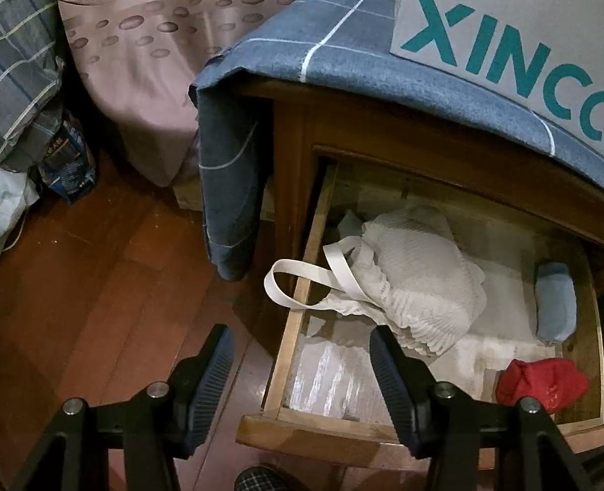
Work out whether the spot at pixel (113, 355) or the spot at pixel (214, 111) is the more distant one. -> It would be the spot at pixel (113, 355).
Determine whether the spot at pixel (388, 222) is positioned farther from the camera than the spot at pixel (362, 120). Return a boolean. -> True
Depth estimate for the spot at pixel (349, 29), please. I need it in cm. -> Roughly 15.7 cm.
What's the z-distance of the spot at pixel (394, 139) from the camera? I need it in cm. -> Roughly 18.7 cm from the viewpoint.
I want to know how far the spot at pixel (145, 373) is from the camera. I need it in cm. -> Roughly 46.8 cm from the viewpoint.
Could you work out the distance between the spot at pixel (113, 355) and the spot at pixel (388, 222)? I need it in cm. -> Somewhere around 54.0 cm.
